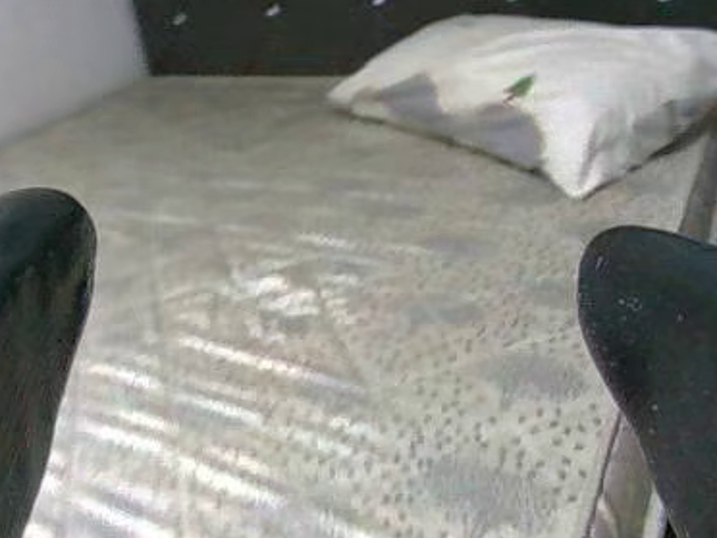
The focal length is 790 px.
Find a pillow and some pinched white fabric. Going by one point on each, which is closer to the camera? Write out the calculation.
Pillow: pixel (567, 99), depth ≈ 107.4 cm
Pinched white fabric: pixel (336, 398), depth ≈ 72.7 cm
Compare the depths: 72.7 < 107.4
Closer to the camera: pinched white fabric
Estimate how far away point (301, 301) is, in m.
0.894
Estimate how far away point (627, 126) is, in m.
1.051
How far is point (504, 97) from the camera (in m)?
1.143
